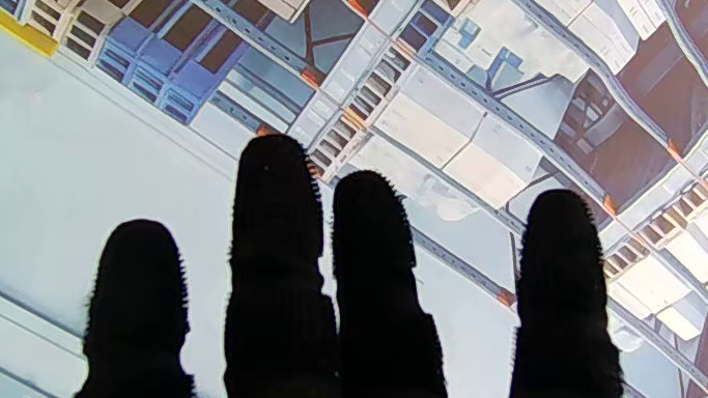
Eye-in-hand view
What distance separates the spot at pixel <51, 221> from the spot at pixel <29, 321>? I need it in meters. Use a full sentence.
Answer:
Measured in 3D, the distance from the spot at pixel <51, 221> to the spot at pixel <29, 321> is 0.071 m.
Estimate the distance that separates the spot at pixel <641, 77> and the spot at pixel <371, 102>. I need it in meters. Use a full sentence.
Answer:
Going straight from the spot at pixel <641, 77> to the spot at pixel <371, 102> covers 0.422 m.
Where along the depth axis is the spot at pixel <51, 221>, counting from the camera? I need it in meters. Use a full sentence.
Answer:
The range from the camera to the spot at pixel <51, 221> is 0.420 m.
